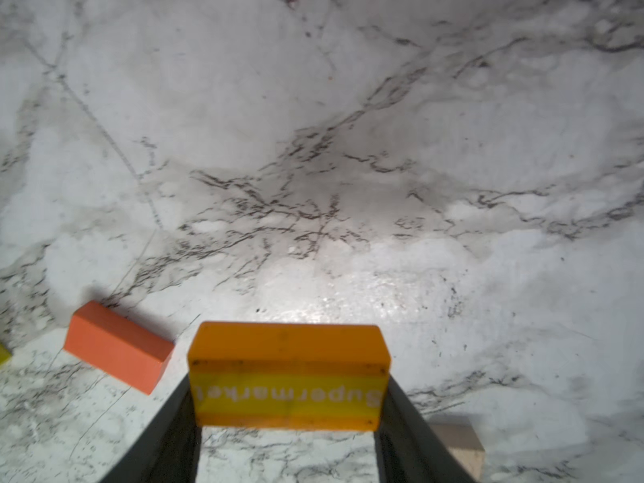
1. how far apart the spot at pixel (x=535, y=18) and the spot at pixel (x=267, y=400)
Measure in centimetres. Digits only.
16.8
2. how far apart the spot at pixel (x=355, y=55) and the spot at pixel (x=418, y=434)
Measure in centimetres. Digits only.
13.1
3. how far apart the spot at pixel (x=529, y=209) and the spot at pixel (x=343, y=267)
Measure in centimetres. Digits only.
9.3
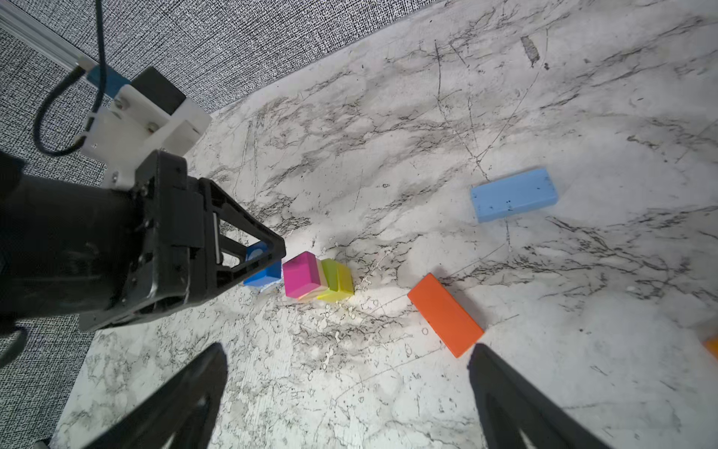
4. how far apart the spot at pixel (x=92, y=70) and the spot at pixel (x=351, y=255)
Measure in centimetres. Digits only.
24.5
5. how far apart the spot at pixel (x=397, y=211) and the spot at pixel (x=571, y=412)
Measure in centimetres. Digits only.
19.5
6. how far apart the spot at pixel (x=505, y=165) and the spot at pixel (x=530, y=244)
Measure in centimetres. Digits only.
7.5
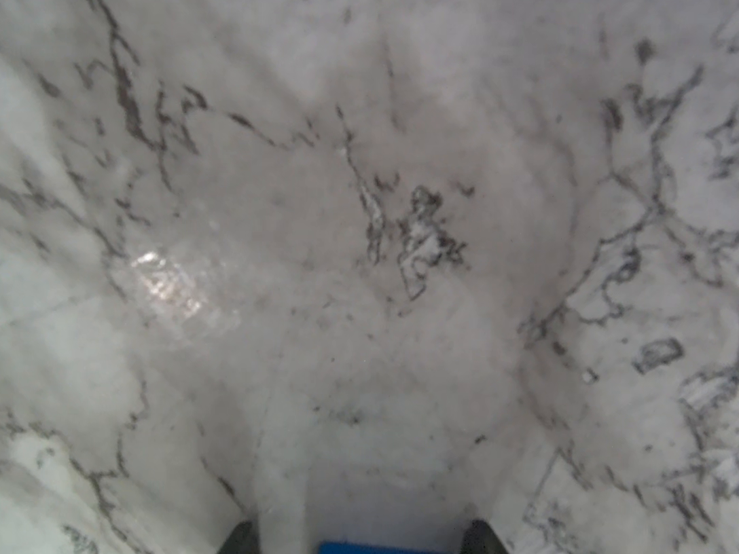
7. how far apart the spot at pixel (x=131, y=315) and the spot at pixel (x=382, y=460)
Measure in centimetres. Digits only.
5.6
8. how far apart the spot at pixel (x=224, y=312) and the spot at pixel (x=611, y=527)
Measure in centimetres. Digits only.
9.0
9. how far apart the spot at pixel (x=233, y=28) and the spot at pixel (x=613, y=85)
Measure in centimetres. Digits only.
6.4
